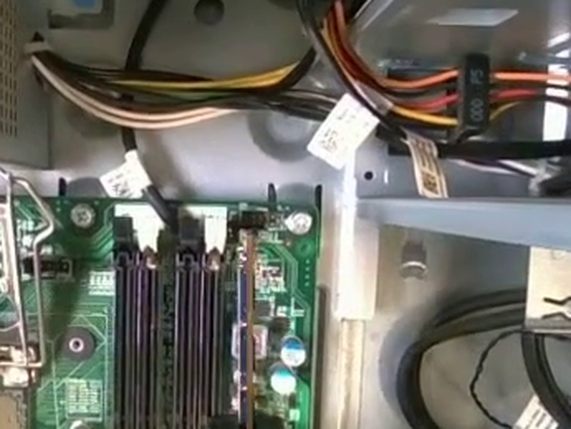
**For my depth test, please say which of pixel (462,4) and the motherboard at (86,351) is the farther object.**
the motherboard at (86,351)

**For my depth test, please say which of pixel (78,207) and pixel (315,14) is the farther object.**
pixel (78,207)

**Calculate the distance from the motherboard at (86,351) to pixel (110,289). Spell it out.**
two centimetres

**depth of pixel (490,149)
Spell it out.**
twenty-one centimetres

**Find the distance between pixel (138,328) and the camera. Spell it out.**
twenty-one centimetres

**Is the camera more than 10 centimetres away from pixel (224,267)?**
yes

